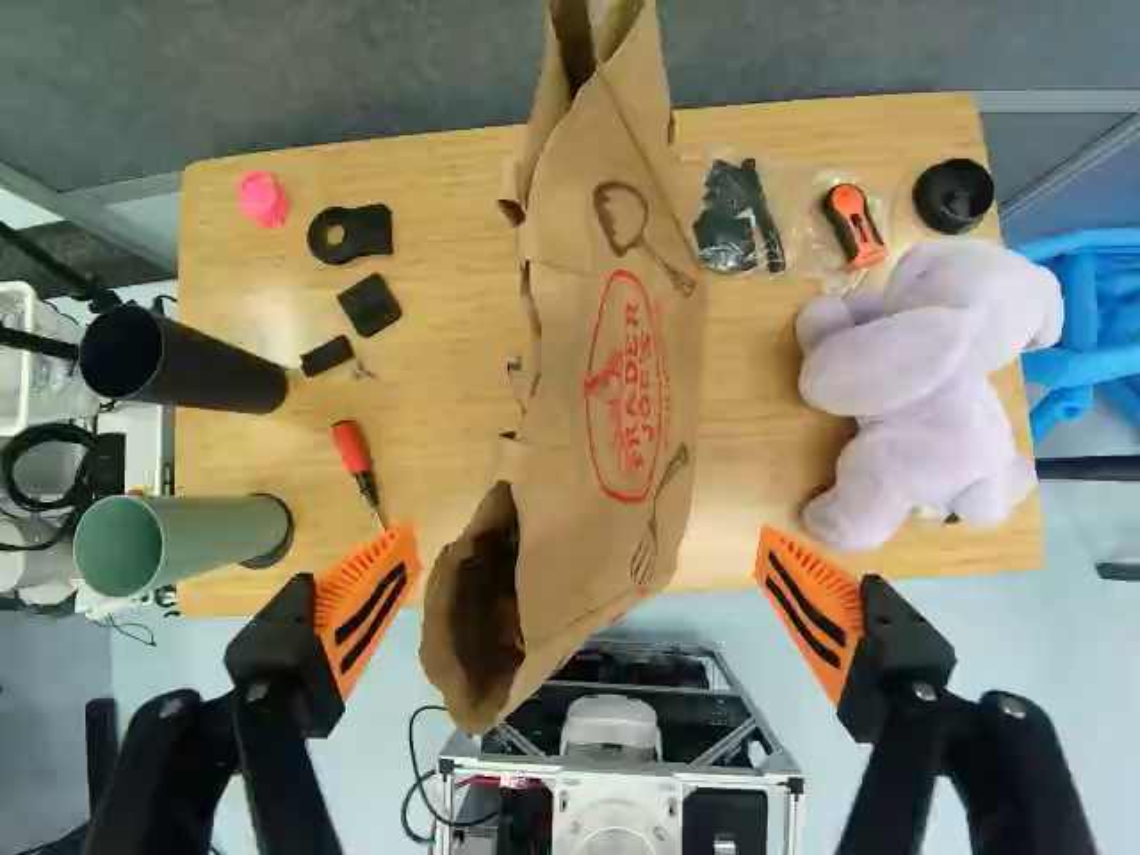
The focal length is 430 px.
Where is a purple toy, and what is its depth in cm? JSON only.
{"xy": [936, 382], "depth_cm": 35.6}
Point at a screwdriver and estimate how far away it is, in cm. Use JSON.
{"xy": [360, 467], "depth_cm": 51.0}
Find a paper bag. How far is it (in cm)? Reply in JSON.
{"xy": [597, 410], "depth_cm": 28.9}
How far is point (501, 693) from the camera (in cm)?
22.9
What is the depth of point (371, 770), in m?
1.185
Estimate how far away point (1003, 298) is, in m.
0.322
